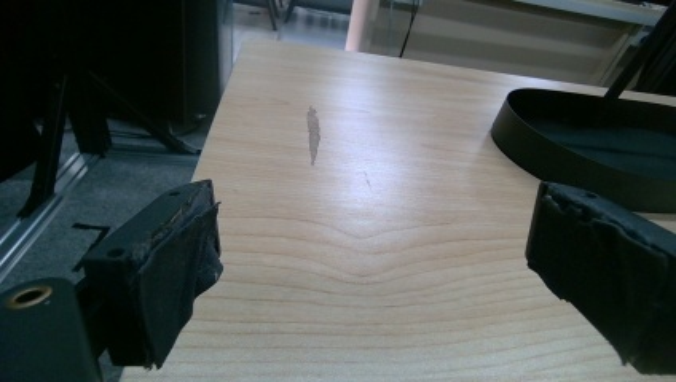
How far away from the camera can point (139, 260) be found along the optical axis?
0.062m

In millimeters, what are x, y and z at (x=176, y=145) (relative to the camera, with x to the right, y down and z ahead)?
(-617, -174, 1313)

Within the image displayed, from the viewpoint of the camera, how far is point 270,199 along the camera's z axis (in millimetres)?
193

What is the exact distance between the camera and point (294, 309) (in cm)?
14.0

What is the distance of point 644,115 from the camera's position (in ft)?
1.250

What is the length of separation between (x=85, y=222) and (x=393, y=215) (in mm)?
1166

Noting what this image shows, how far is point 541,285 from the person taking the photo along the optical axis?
0.174m

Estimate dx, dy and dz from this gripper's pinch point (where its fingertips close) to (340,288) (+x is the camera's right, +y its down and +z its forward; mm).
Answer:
(-9, 36, 39)

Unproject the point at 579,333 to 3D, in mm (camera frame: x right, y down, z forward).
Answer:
(109, 64, 154)

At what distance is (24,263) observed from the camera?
0.905 m

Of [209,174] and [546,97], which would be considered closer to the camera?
[209,174]

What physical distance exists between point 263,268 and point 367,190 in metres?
0.087

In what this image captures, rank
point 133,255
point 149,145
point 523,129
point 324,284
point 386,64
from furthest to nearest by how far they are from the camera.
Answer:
1. point 149,145
2. point 386,64
3. point 523,129
4. point 324,284
5. point 133,255

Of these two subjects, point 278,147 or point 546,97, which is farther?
point 546,97

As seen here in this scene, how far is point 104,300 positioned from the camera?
0.062 meters

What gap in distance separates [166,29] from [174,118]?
0.329 meters

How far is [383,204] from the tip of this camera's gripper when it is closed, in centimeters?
9.5

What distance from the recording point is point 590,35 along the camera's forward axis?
150.1cm

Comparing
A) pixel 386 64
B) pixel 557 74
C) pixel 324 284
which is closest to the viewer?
pixel 324 284

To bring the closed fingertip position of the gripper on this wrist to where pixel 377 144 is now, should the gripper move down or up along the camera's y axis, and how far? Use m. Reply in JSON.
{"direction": "up", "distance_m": 0.044}

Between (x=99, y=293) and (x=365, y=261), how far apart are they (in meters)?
0.121

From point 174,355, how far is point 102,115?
1.346m

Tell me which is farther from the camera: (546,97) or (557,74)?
(557,74)

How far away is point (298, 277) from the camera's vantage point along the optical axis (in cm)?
15.3

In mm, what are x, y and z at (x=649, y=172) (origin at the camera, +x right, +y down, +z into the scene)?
(278, -17, 306)

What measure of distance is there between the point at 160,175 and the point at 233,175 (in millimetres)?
1218

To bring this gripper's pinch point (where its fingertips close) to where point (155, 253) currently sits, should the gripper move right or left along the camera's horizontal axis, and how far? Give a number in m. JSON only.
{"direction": "left", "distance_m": 0.044}
